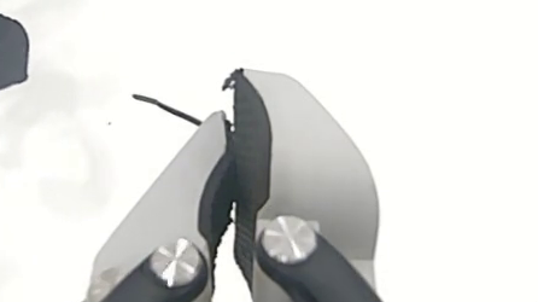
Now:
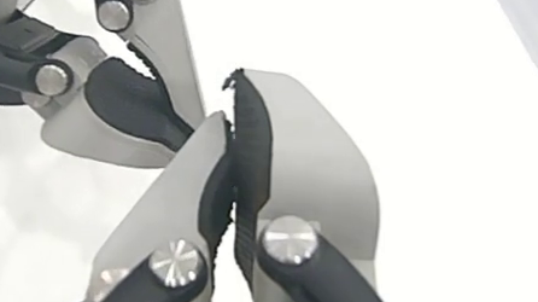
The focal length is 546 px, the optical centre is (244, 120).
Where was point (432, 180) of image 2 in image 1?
[479, 110]
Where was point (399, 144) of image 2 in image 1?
[434, 82]
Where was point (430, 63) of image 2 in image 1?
out of view
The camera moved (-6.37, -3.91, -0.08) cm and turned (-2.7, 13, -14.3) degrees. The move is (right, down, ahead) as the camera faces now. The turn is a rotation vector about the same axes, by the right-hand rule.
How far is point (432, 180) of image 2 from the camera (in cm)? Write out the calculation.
Same point in image 1: (479, 110)
Lens distortion: small
With the camera's turn undone = (479, 110) rotated by (2.7, -13, 14.3) degrees = (343, 126)
Shift in x = 343 - 432 = -89 px
Pixels from centre = 343 - 244 = 99 px
Depth = (focal length × move right - pixels from centre × move ahead) / shift = (546 × (-6.37) - 99 × (-0.08)) / (-89) = (-3478.02 - (-7.92)) / (-89) = -3470.1 / (-89) = 39.0 cm
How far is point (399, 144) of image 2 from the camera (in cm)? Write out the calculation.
Same point in image 1: (434, 82)
Lens distortion: small
With the camera's turn undone = (434, 82) rotated by (2.7, -13, 14.3) degrees = (311, 90)
Shift in x = 311 - 399 = -88 px
Pixels from centre = 311 - 244 = 67 px
Depth = (focal length × move right - pixels from centre × move ahead) / shift = (546 × (-6.37) - 67 × (-0.08)) / (-88) = (-3478.02 - (-5.36)) / (-88) = -3472.66 / (-88) = 39.5 cm
